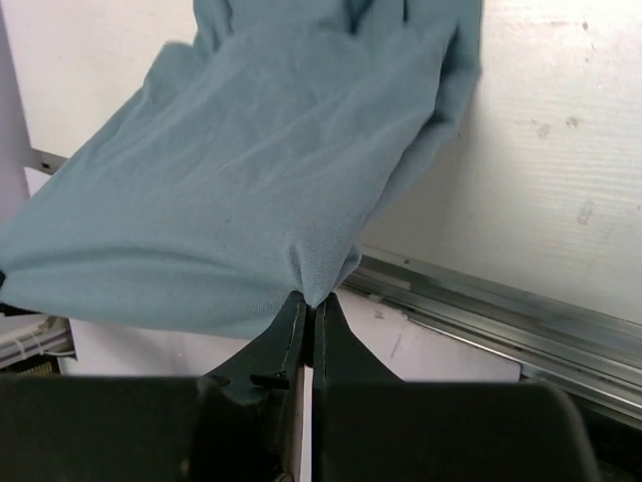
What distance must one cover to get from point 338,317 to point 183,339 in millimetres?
499

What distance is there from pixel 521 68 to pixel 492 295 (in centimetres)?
14.2

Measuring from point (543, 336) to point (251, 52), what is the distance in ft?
0.913

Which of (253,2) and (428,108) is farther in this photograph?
(253,2)

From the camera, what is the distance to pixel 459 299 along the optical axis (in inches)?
11.93

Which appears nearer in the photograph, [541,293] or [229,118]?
[541,293]

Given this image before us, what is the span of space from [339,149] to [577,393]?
0.703 feet

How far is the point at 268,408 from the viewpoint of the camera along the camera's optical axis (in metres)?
0.052

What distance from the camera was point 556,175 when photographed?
0.245 meters

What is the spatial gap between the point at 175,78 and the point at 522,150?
26.1 cm

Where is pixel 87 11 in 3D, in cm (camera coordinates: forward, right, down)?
(50.2, -26.6, -26.2)

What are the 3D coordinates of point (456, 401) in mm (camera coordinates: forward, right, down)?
(32, 10, 12)

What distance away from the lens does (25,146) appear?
728 millimetres

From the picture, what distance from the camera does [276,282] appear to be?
0.506 feet

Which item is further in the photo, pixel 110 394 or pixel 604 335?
pixel 604 335

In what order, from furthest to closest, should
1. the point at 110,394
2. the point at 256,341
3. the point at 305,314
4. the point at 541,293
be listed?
1. the point at 541,293
2. the point at 305,314
3. the point at 256,341
4. the point at 110,394

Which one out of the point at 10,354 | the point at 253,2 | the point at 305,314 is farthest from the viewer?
the point at 10,354

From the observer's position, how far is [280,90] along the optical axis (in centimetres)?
28.8

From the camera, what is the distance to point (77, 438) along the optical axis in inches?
1.21

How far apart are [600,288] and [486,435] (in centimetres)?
26.4

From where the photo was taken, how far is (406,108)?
0.797ft

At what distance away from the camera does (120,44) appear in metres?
0.480

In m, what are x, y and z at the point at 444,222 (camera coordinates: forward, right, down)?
(0.296, 0.085, -0.013)
